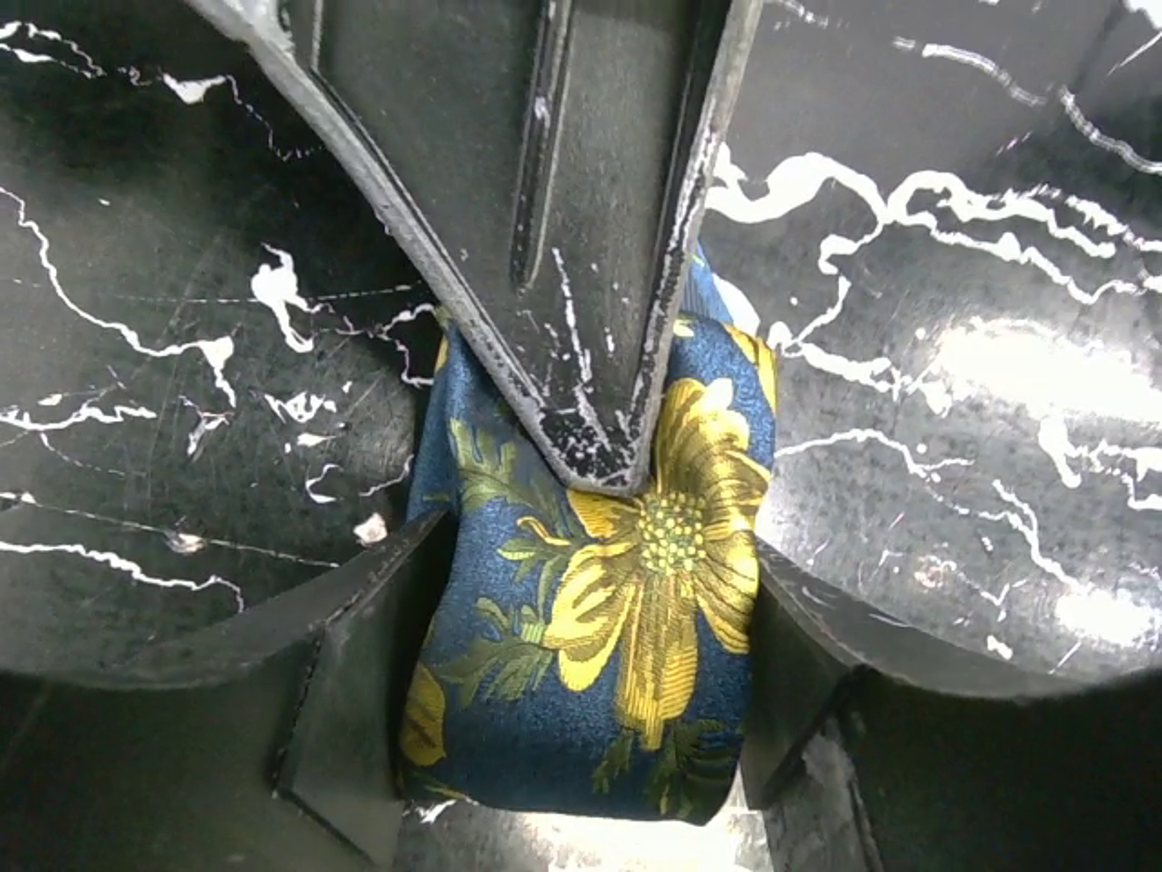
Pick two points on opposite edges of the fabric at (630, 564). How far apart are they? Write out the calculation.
Physical span ~ 5.0 cm
Endpoints: (456, 551), (756, 575)
Span in pixels = sqrt((756 - 456)**2 + (575 - 551)**2) = 301 px
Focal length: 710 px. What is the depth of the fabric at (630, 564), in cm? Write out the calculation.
Depth = focal length * physical span / span in pixels = 710 * 5.0 / 301 = 11.8 cm
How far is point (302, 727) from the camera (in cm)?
7.9
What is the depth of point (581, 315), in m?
0.108
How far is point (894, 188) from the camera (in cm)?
19.7
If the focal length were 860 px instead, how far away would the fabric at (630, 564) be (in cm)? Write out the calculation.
Depth = focal length * physical span / span in pixels = 860 * 5.0 / 301 = 14.3 cm
